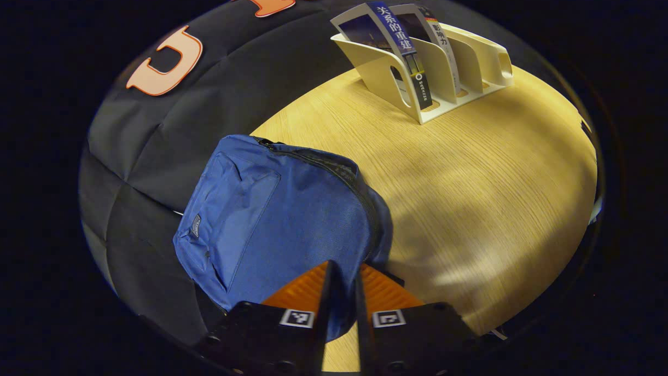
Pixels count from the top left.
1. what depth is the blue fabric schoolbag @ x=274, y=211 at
200 mm
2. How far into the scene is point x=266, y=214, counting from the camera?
204 mm
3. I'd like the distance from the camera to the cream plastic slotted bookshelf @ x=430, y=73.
198 mm
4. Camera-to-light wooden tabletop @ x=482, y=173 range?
165 mm
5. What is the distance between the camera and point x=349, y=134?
314 mm
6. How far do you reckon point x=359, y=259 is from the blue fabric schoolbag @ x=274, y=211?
121 mm
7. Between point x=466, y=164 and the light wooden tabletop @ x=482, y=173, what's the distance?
26 mm
